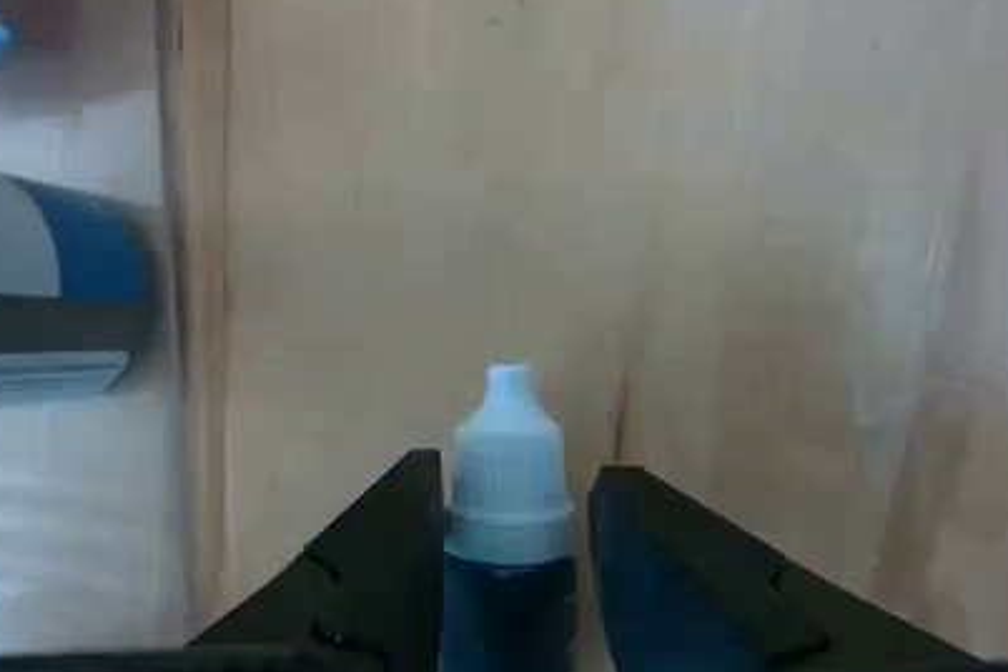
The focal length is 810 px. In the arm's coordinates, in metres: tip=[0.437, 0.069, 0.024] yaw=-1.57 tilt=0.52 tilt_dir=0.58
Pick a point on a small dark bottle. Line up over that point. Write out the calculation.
Small dark bottle: at (502, 567)
Going straight down, the gripper lands at: (525, 490)
Gap right in the image: about -0.001 m
Gap up in the image: about -0.008 m
Image right, in the arm's axes = (cos(yaw), sin(yaw)) = (cos(-1.57), sin(-1.57)) = (0.001, -1.000)
Image up, in the arm's axes = (-sin(yaw), cos(yaw)) = (1.000, 0.001)
Move = gap right * image right + gap up * image up = -0.001 * (0.001, -1.000) + (-0.008) * (1.000, 0.001) = (-0.008, 0.001) m
Target = tip + move = (0.437, 0.069) + (-0.008, 0.001) = (0.429, 0.070) m
Distance to move = sqrt((-0.008)^2 + 0.001^2) = 0.008 m
Lined up before the move (within 0.02 m)? 0.008 < 0.02, so yes
